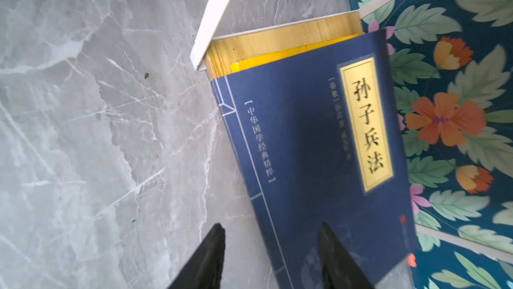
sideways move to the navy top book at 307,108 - Right: 3 centimeters.
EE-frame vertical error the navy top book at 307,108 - Up: 4 centimeters.
